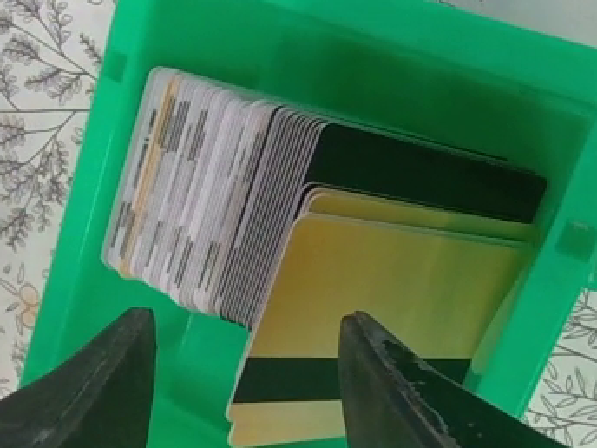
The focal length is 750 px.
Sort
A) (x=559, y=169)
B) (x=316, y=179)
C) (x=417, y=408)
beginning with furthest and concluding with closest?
1. (x=559, y=169)
2. (x=316, y=179)
3. (x=417, y=408)

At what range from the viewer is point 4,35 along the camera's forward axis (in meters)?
0.28

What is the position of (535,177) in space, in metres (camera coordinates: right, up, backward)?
(0.065, 0.013, -0.212)

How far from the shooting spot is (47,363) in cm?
19.5

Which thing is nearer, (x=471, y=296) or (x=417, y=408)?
(x=417, y=408)

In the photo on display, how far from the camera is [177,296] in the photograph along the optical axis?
18.6cm

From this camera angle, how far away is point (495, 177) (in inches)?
7.89

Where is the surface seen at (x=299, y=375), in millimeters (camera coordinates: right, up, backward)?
(0, -37, -182)

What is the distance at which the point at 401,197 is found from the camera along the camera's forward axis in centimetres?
18.3

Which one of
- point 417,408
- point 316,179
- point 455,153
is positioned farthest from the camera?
point 455,153

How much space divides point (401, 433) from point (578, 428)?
161 mm

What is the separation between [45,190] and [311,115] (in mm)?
154

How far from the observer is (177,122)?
0.592 feet

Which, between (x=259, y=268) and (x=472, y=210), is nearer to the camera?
(x=259, y=268)

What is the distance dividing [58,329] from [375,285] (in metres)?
0.08

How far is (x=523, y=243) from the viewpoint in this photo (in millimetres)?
209

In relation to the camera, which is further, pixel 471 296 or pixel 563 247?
pixel 471 296

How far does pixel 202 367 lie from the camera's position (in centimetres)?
26.5

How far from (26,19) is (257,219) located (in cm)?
15.9

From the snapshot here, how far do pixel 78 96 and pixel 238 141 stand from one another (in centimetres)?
12.3

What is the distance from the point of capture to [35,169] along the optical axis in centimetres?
28.6

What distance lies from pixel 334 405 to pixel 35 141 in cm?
16.3

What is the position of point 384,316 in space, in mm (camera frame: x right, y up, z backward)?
(21, -23, -186)
